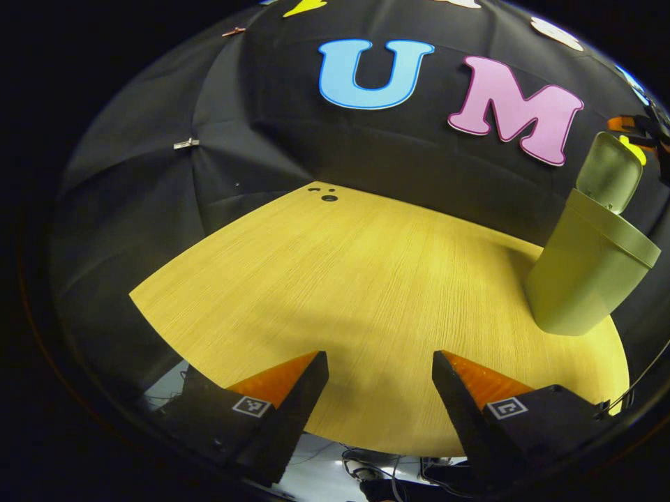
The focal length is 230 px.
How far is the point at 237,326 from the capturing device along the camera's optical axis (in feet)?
0.95

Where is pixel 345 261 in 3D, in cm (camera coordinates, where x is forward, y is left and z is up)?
(44.4, -2.1, -2.3)

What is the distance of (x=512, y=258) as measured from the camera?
0.49 metres

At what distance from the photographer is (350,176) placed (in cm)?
72.4

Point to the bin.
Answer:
[587, 272]

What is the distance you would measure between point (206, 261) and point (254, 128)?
22.93 inches

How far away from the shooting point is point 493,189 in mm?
511

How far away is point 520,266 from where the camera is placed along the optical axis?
0.46 m

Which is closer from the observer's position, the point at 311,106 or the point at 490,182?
the point at 490,182

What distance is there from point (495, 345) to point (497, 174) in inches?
20.52

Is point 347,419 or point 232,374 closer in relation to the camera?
point 347,419

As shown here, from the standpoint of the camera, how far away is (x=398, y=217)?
63.9 centimetres

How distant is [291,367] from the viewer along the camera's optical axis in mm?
125

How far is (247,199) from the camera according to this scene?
2.634 ft

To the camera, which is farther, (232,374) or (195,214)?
(195,214)

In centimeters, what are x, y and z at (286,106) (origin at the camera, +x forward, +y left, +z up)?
(60.4, 19.7, 55.6)

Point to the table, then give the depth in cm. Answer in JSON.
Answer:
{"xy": [364, 293], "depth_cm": 37.1}

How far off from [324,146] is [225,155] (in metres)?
0.36

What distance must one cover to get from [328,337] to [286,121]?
75.6cm
